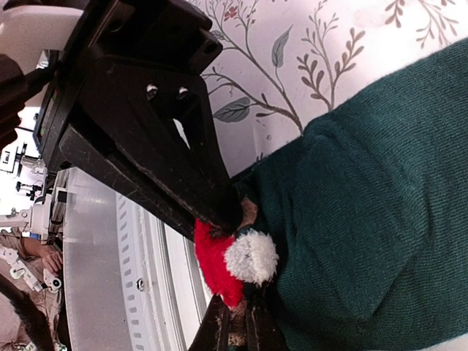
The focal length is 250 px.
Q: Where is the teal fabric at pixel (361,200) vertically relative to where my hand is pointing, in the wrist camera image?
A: Nudge it 5 cm up.
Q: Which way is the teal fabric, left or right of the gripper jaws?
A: Right for the teal fabric.
